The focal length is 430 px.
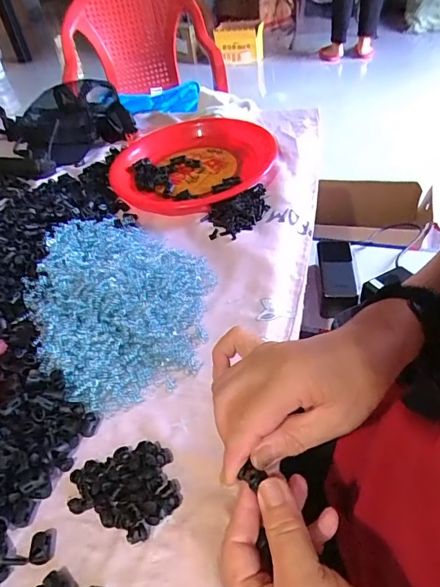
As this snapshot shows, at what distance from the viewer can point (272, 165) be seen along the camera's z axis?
2.133 ft

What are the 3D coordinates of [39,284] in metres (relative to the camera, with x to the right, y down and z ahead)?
(-0.219, -0.011, 0.519)

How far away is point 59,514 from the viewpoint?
337 millimetres

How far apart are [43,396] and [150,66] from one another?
1.75m

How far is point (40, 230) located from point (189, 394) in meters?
0.32

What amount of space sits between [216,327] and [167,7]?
1.55 meters

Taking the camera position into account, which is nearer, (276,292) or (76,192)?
(276,292)

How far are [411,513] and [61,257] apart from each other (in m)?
0.45

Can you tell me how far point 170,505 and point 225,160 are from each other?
53.4 centimetres

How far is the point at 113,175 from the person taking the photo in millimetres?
701

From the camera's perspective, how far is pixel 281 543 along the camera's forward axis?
242 mm

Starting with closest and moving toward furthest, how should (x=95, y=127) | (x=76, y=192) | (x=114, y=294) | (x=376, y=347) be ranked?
(x=376, y=347) < (x=114, y=294) < (x=76, y=192) < (x=95, y=127)

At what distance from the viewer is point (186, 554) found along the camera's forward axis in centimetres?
30.6

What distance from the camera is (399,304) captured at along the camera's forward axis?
1.066 feet

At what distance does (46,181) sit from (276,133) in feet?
1.35

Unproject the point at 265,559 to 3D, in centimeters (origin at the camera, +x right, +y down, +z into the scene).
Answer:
(2.8, 16.3, 26.3)

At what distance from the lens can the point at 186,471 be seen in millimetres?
349

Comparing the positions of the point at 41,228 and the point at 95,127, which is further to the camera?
the point at 95,127

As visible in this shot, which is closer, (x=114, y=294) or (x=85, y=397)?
(x=85, y=397)

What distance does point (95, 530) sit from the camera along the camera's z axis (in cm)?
32.7

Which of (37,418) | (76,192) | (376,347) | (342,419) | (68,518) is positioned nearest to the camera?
(342,419)

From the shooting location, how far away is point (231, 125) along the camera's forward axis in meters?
0.76

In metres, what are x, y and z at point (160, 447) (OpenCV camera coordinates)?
(-0.051, 0.132, 0.367)
